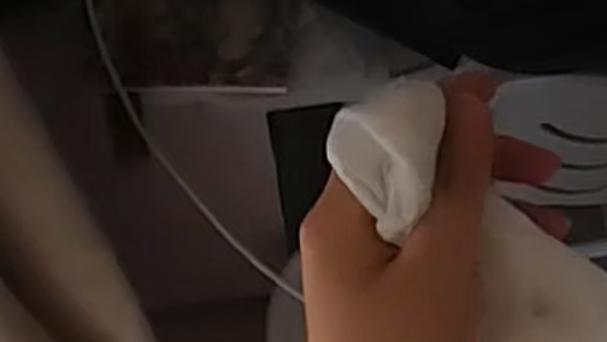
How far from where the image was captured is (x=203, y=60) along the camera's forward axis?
783 millimetres

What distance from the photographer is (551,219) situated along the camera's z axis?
0.288 metres

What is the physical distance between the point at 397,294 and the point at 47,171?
1.465 feet

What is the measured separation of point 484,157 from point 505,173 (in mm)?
16

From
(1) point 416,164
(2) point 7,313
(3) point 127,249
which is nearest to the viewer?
(1) point 416,164

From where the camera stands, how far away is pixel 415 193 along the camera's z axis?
0.843 feet

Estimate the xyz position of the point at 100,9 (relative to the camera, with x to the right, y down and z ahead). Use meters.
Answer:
(-0.173, -0.138, 0.804)

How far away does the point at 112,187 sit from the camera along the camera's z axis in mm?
814

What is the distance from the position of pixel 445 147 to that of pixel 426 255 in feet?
0.103

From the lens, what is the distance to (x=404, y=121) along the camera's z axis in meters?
0.256

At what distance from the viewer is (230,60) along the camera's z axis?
776 millimetres

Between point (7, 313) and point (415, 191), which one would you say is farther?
point (7, 313)

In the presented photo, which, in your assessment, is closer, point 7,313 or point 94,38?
point 7,313

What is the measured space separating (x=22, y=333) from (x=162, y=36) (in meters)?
0.270

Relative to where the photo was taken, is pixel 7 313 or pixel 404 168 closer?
pixel 404 168

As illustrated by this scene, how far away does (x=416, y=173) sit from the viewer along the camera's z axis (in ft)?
0.840

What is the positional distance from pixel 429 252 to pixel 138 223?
596 millimetres

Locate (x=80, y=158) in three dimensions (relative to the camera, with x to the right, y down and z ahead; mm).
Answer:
(-191, -10, 805)

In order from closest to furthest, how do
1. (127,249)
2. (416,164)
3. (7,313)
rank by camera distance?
(416,164)
(7,313)
(127,249)

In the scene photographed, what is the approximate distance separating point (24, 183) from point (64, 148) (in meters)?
0.148

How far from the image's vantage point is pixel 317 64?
0.773m

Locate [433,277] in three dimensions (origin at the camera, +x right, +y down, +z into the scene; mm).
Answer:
(37, 31, 263)

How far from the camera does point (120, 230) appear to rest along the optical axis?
2.744ft
